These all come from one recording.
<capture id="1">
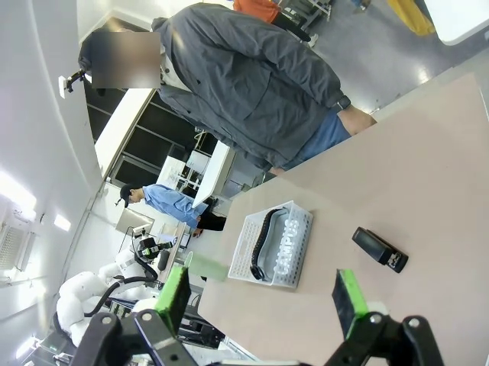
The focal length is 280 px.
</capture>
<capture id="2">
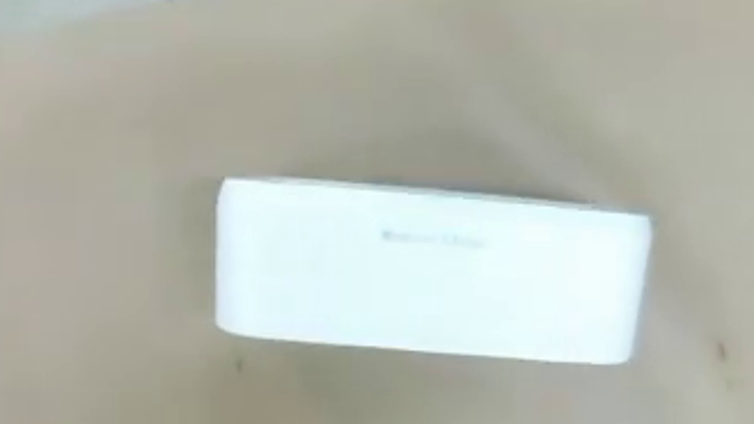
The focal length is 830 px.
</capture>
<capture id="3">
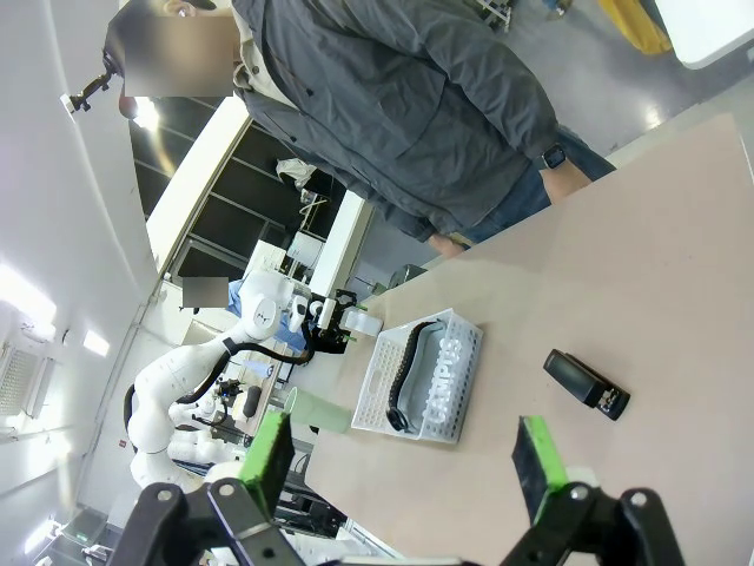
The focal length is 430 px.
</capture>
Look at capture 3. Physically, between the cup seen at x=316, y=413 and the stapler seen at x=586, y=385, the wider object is the cup.
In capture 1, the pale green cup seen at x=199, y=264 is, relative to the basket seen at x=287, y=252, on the left.
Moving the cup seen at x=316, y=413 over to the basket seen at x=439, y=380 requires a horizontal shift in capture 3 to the right.
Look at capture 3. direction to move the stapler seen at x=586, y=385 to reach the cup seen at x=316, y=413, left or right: left
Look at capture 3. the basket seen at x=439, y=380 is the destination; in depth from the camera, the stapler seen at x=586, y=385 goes farther
